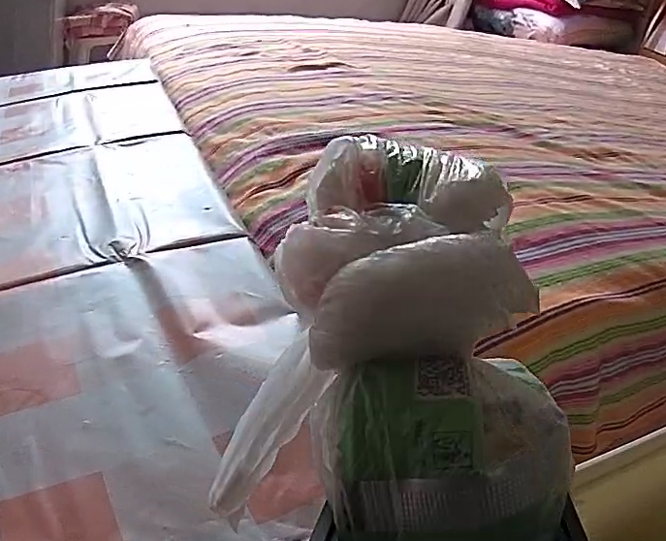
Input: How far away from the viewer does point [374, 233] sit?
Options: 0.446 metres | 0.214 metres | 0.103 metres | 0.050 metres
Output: 0.103 metres
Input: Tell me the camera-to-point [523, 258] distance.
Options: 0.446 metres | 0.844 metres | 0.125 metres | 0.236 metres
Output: 0.446 metres
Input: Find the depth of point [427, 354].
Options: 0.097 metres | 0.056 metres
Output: 0.097 metres
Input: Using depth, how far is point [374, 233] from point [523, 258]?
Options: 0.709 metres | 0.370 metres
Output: 0.370 metres
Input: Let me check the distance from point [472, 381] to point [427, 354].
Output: 0.009 metres
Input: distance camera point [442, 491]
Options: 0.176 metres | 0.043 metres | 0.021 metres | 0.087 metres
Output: 0.087 metres
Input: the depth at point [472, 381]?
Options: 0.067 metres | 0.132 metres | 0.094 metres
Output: 0.094 metres
